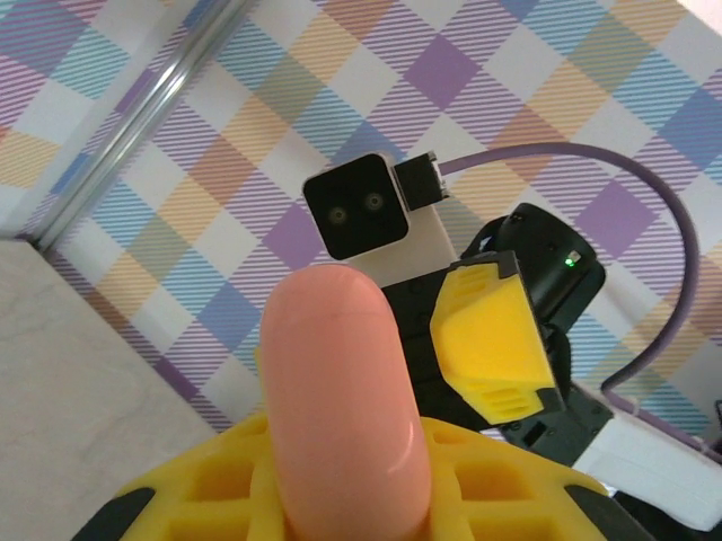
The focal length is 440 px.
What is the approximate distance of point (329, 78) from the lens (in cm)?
72.2

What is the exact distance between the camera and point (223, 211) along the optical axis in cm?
75.3

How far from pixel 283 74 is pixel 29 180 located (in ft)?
1.416

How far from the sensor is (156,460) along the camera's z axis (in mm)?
544

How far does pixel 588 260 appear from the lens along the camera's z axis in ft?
0.815

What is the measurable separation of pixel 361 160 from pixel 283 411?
14.9 cm

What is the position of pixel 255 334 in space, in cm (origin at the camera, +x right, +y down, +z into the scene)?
(-16.7, 10.5, 74.8)

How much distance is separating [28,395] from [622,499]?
0.625 meters

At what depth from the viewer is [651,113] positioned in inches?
25.78

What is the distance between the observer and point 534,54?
2.216ft

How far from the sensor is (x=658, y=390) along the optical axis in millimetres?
664

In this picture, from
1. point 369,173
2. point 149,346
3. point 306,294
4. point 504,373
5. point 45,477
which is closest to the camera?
point 306,294

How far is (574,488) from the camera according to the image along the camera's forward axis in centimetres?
6.1

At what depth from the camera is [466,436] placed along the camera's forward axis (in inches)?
3.02

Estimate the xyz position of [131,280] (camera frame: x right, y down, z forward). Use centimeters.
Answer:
(-39.3, 1.4, 77.6)

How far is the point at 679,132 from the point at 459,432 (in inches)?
30.47

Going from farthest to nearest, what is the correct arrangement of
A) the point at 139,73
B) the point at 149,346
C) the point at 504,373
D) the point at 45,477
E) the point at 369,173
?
the point at 149,346, the point at 139,73, the point at 45,477, the point at 369,173, the point at 504,373

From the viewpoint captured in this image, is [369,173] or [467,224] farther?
[467,224]

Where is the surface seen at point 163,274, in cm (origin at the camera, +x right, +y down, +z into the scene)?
(-33.4, 0.4, 76.9)

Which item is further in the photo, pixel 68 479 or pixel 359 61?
pixel 359 61

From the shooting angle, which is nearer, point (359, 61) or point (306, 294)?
point (306, 294)

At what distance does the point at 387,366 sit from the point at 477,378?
0.192ft
